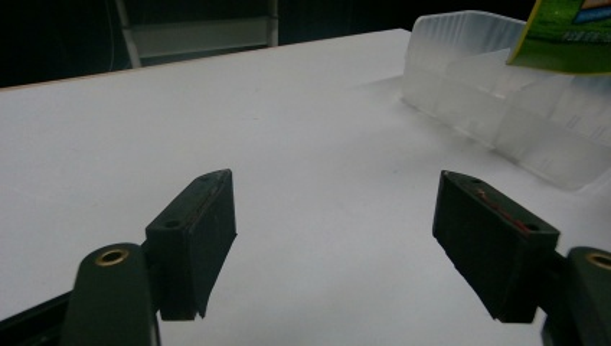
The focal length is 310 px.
How far away does the surface at 42,251 sit from the point where this was shot? Roughly is fine. Answer: approx. 19 centimeters
How far from the camera would you say the surface at 167,277 is? Roughly is fine. Answer: approx. 7 centimeters
Which is the more distant of the surface at 431,320 and the surface at 190,152? Answer: the surface at 190,152
How much farther away does the surface at 105,39 sit than the surface at 477,224? Roughly is fine. Answer: approx. 135 centimeters
Tell me how far into the scene the surface at 500,278 sits, measured from the camera. Roughly is fine. Answer: approx. 7 centimeters
